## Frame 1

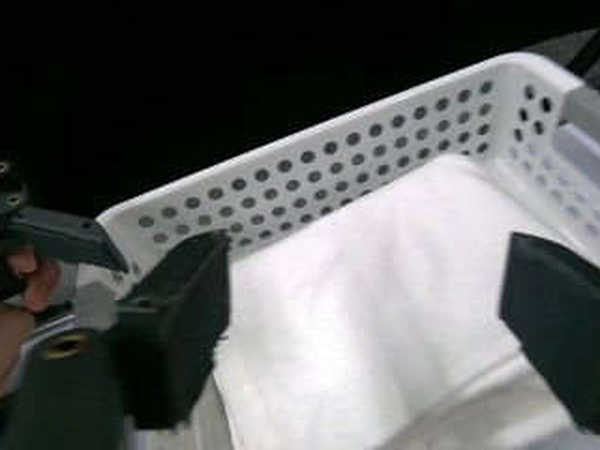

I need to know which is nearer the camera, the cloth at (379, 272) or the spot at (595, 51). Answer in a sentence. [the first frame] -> The cloth at (379, 272) is in front.
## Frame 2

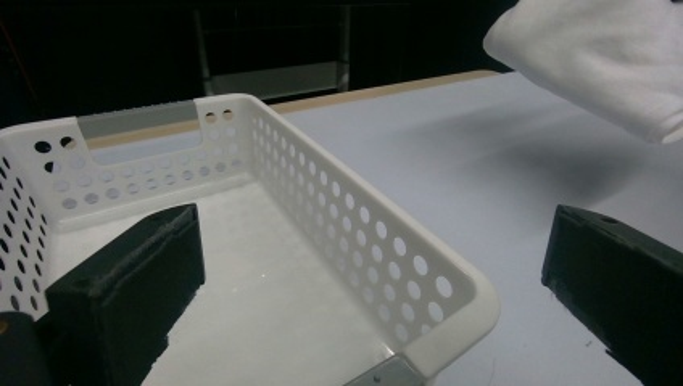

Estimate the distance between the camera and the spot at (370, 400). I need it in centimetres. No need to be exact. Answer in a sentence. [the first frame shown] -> The camera is 18 cm from the spot at (370, 400).
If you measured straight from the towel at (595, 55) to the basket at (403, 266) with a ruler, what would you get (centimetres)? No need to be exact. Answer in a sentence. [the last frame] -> My estimate is 24 cm.
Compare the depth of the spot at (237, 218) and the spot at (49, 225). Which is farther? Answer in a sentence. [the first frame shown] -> I'd go with the spot at (237, 218).
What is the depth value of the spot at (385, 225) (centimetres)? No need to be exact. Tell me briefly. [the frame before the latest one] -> 22 cm, roughly.
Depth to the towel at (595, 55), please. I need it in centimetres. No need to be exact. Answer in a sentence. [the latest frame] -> The camera is 26 cm from the towel at (595, 55).
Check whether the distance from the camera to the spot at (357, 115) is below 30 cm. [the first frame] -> Yes.
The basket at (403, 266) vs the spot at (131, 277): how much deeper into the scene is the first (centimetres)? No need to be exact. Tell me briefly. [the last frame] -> 10 cm, approximately.
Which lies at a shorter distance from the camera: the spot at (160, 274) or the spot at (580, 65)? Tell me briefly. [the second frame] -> The spot at (160, 274), I think.
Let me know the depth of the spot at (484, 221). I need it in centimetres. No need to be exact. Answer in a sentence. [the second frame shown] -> I'd say 28 cm.
